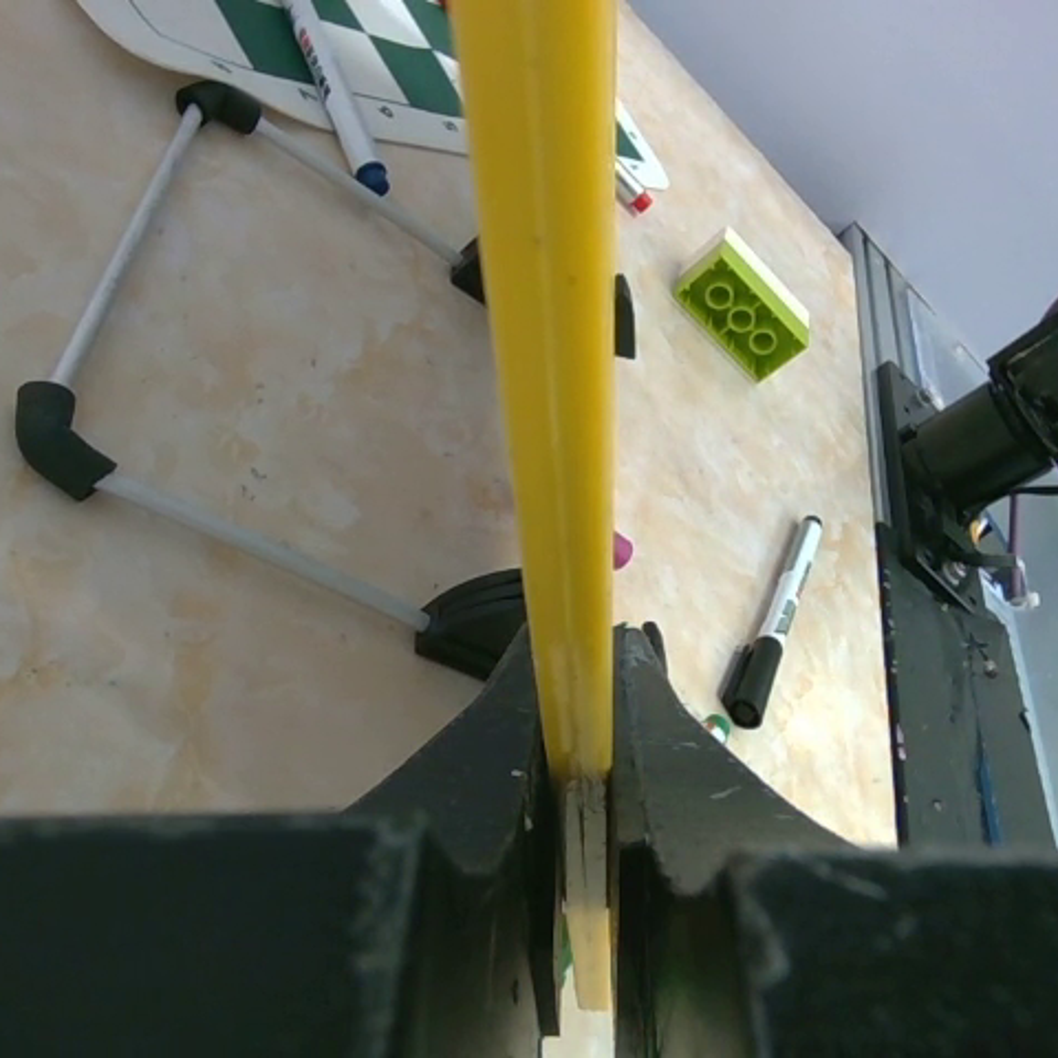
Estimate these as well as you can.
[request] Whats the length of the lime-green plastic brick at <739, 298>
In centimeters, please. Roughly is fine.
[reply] 7
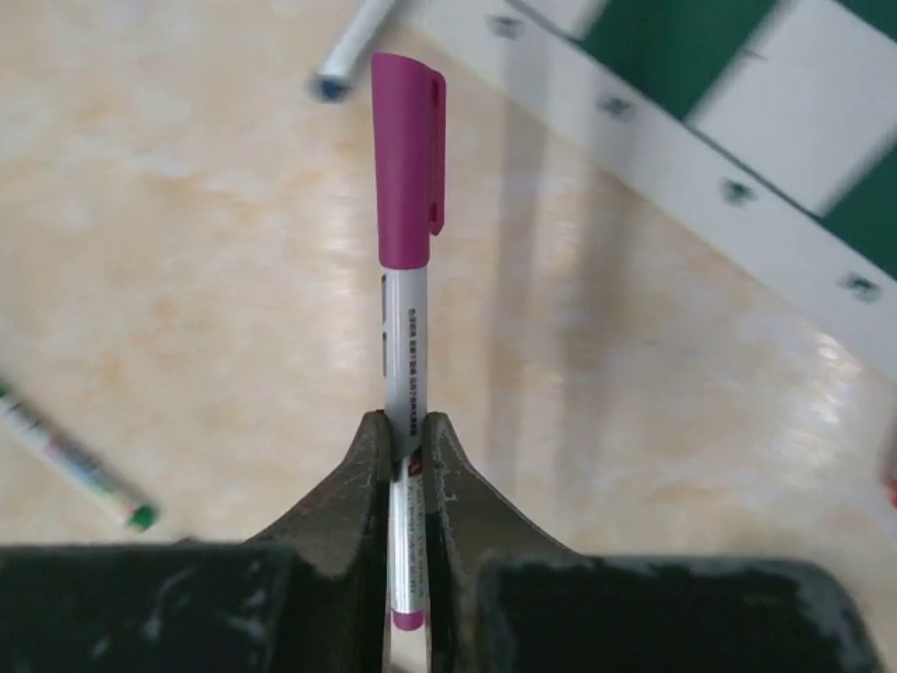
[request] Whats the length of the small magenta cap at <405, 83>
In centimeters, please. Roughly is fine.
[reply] 4
